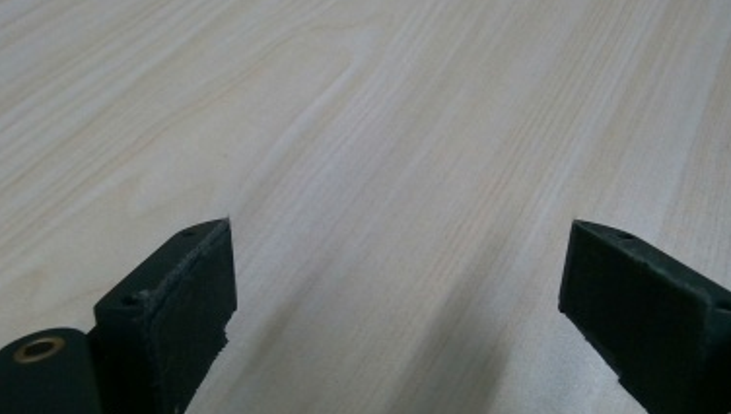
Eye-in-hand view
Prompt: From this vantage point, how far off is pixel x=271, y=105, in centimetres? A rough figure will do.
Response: 15 centimetres.

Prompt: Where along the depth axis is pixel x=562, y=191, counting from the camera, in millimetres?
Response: 142 millimetres.

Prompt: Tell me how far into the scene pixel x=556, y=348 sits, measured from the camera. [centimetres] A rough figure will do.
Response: 12 centimetres.

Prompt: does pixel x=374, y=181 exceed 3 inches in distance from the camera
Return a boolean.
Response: True

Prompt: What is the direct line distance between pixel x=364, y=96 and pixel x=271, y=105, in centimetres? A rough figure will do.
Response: 3 centimetres.

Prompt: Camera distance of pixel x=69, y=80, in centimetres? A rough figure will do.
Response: 16 centimetres.

